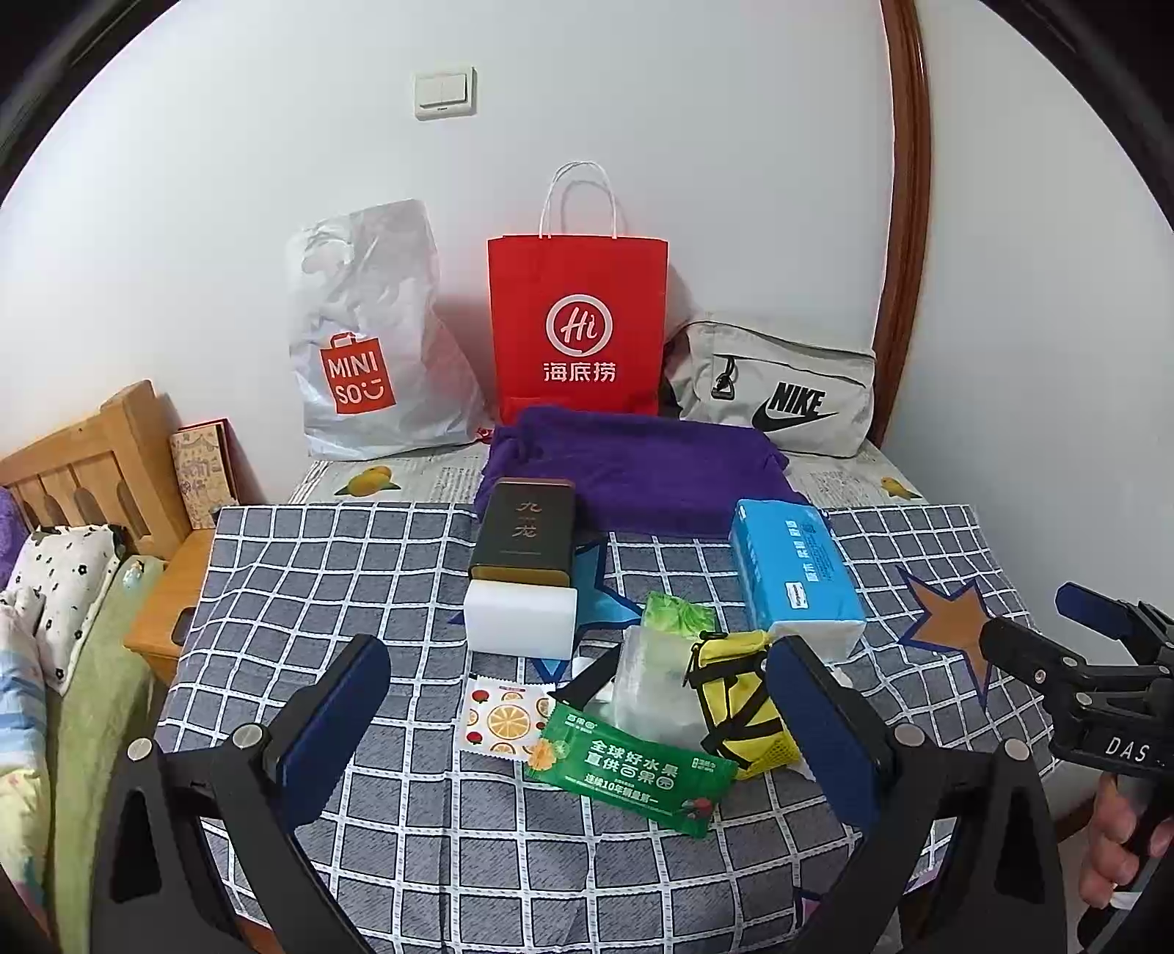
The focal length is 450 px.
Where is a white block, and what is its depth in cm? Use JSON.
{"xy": [522, 613], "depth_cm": 31.1}
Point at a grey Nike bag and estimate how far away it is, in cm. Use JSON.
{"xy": [778, 389], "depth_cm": 57.7}
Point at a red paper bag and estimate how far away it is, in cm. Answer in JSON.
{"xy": [580, 323], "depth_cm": 54.6}
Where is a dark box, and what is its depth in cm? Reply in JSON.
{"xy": [525, 533], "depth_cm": 36.2}
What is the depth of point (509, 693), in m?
0.30
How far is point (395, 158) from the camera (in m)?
0.47
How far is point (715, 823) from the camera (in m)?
0.23
